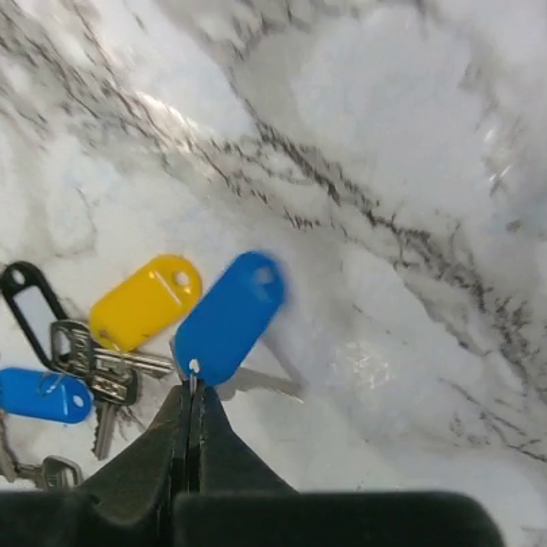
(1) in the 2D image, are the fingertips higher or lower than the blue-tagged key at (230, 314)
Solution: lower
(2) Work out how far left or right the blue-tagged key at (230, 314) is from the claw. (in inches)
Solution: right by 0.4
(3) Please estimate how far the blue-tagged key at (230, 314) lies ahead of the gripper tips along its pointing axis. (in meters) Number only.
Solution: 0.022
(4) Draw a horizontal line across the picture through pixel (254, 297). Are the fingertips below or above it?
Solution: below
